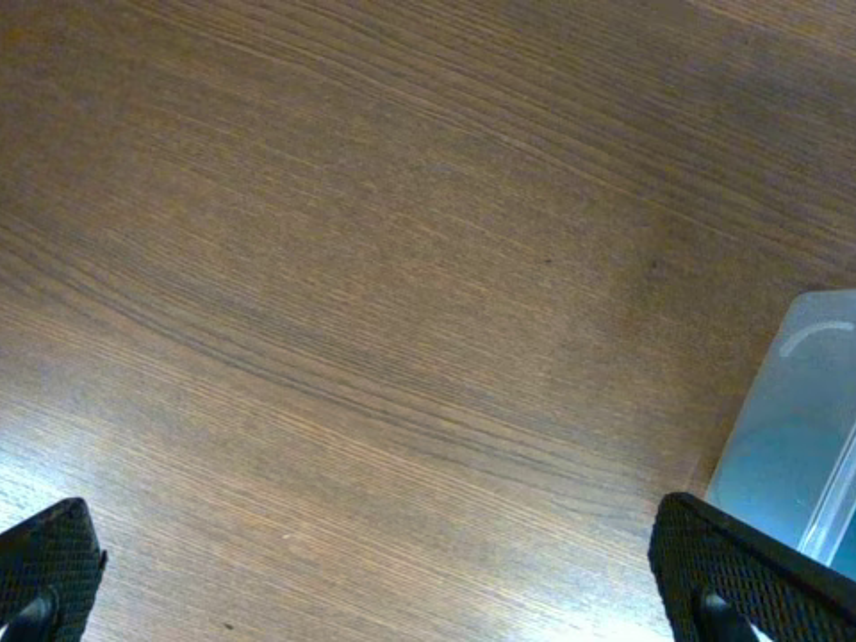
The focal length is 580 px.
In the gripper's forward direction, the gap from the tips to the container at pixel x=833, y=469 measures 9.2 centimetres.
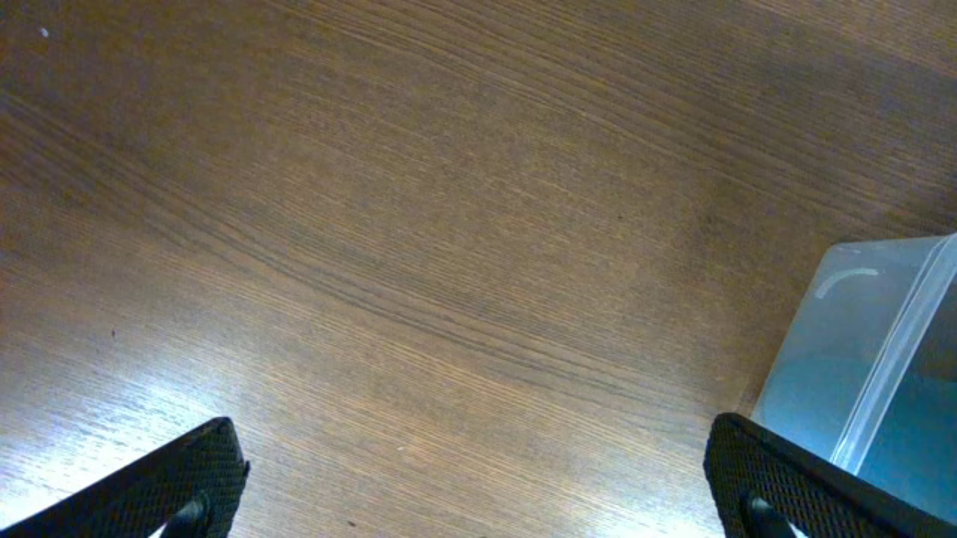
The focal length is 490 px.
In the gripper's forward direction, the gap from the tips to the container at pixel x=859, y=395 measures 9.3 centimetres.
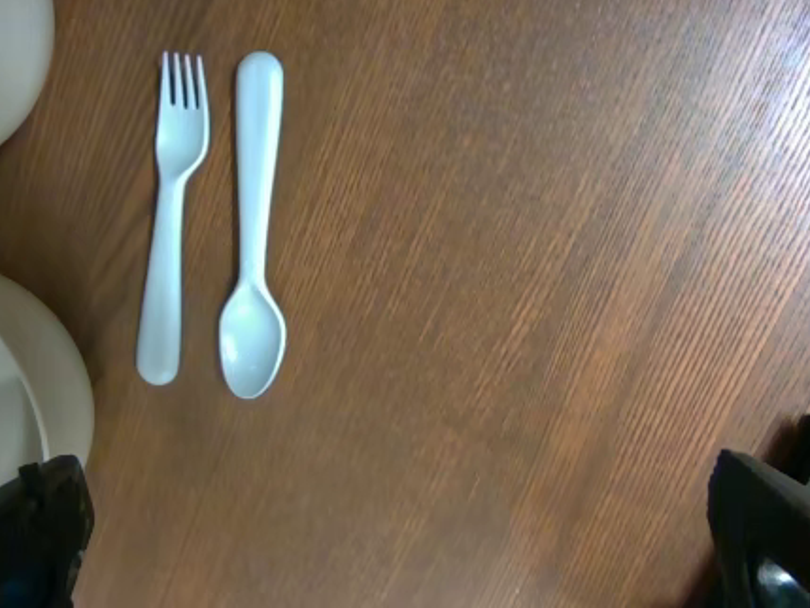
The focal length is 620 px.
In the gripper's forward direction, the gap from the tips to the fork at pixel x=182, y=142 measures 21.3 centimetres.
